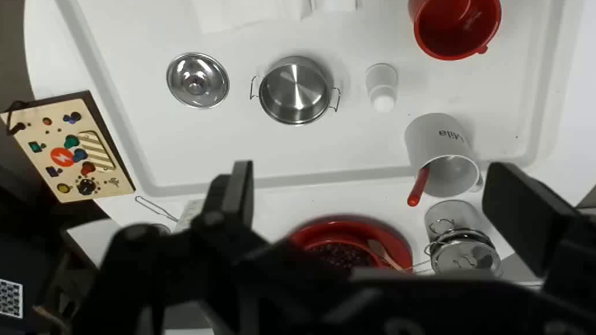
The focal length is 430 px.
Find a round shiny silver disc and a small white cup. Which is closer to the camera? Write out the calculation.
Round shiny silver disc: pixel (197, 75), depth ≈ 61.9 cm
Small white cup: pixel (439, 150), depth ≈ 56.1 cm
Compare the depths: 56.1 < 61.9
Closer to the camera: small white cup
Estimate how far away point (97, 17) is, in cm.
58.1
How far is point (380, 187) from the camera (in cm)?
72.2
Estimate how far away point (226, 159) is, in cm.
71.0
